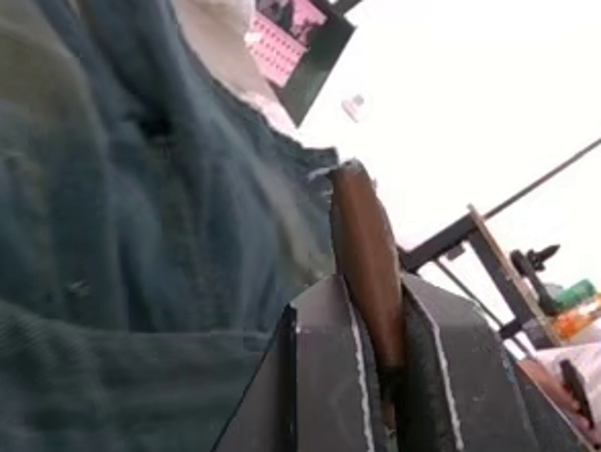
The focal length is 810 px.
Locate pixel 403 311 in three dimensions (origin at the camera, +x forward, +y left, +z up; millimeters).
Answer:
(87, -11, -9)

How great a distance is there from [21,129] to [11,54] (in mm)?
33

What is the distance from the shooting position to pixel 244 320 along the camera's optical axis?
1.005 feet

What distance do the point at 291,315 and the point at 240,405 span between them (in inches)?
0.53

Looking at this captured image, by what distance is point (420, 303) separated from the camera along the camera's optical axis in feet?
0.275

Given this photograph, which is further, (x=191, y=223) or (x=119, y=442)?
(x=191, y=223)

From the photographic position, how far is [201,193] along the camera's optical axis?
0.340 m

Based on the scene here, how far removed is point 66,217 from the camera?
0.240m

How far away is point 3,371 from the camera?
0.559 ft

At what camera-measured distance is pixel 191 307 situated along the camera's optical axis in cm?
28.5

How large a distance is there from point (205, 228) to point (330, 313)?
0.252 m

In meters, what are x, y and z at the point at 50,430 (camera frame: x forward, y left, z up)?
(0.167, 0.052, -0.043)

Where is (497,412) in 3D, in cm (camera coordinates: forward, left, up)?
(6.9, -1.7, -1.6)

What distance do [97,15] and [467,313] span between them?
361mm

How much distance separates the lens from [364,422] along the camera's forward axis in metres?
0.068

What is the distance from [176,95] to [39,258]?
0.575 ft

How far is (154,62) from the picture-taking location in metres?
0.396

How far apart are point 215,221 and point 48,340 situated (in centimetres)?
15.4

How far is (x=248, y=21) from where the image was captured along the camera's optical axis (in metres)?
0.711
